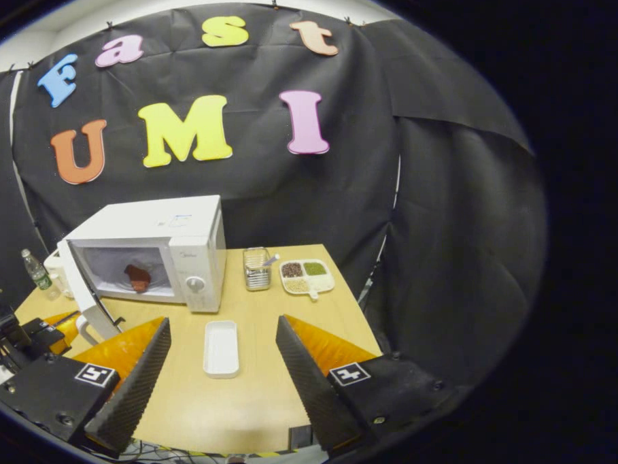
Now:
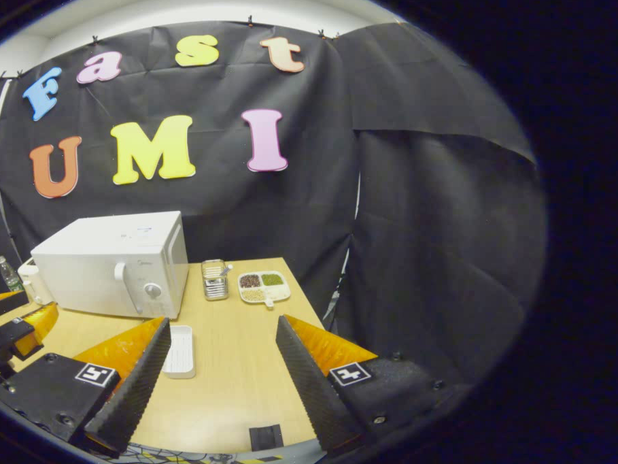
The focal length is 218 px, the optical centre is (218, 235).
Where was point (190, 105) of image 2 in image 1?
[222, 85]
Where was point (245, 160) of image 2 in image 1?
[285, 141]
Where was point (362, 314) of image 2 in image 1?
[394, 305]
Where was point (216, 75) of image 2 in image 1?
[248, 56]
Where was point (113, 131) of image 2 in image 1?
[140, 113]
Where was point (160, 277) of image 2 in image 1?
[203, 270]
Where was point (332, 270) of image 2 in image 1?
[368, 257]
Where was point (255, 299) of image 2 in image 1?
[299, 289]
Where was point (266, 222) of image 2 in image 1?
[307, 207]
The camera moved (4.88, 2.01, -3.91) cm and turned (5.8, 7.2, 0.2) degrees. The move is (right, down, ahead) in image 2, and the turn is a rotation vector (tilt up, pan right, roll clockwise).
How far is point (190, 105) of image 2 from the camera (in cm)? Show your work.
Match in image 1: (222, 85)
Lens distortion: too large to triangulate
Depth by eye ≈ 77.6 cm
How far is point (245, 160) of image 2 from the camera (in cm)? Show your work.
Match in image 1: (285, 141)
Lens distortion: too large to triangulate
Depth by eye ≈ 86.3 cm
